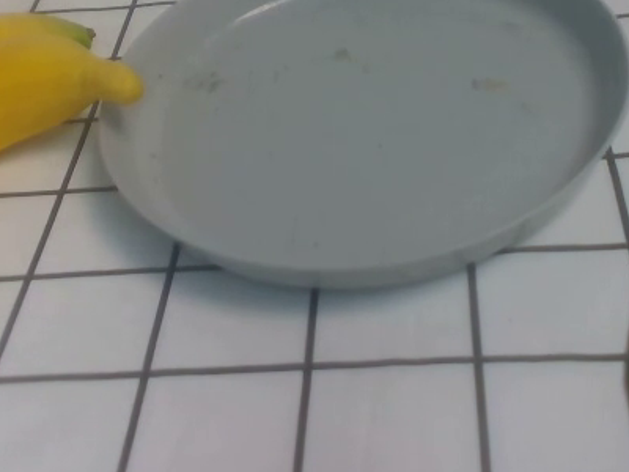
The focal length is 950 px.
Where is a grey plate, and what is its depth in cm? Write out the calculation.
Location: (365, 101)
Edges: (101, 110), (625, 110)
Apparent size = 625 − 101 = 524 px
Actual size ≈ 18.7 cm
Distance from the camera = focal length × actual size / apparent size = 950 × 18.7 / 524 = 33.9 cm
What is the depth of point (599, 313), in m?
0.276
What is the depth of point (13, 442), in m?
0.275
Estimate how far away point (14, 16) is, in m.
0.394
